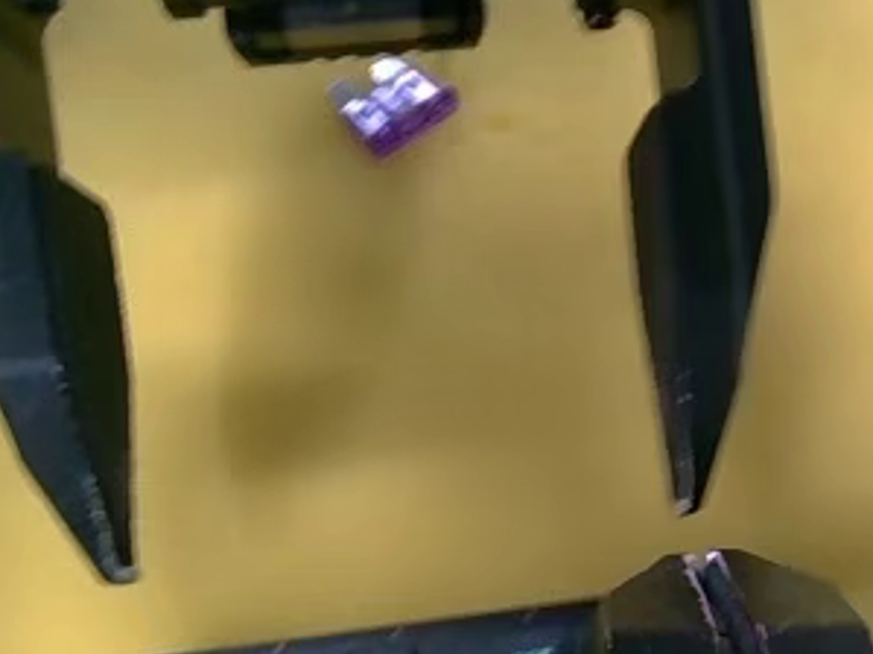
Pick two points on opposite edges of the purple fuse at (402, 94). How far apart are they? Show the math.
Physical span ~ 1.7 cm
Edge pixels: (349, 130), (431, 75)
Span in the image = sqrt((431 - 349)**2 + (130 - 75)**2) = 99 px
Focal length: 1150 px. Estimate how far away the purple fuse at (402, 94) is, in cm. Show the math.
Distance = focal length * physical span / span in the image = 1150 * 1.7 / 99 = 19.7 cm
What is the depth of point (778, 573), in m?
0.09
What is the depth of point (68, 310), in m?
0.13
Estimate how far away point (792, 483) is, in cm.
16.5
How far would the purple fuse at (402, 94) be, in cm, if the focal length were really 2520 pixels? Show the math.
Distance = focal length * physical span / span in the image = 2520 * 1.7 / 99 = 43.3 cm
